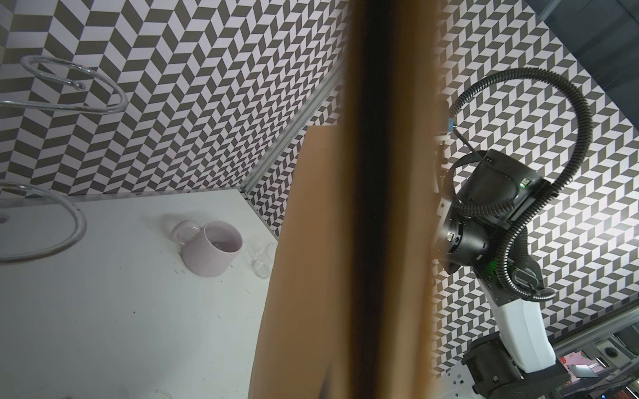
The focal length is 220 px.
What's the length of the vector from the point at (192, 153) to the point at (212, 313) in cm?
35.7 cm
Given 130 cm, is the point at (192, 153) nearer the camera than that? Write 1 for yes and 0 for no.
1
Which is farther away in this picture, the point at (522, 316) or the point at (587, 291)?
the point at (587, 291)
Depth to the point at (565, 238), please. Measure in cm.
60.5 cm
Checking: how far is the point at (587, 291) from the point at (565, 238) in cm?
15.5 cm
Estimate the camera's range to the point at (142, 34). Measure in cm.
31.9 cm
is the point at (77, 129) further away than 80 cm from cam
Write 1 for yes and 0 for no.
0
Say the depth of the point at (212, 313). Measure in cm.
47.7 cm
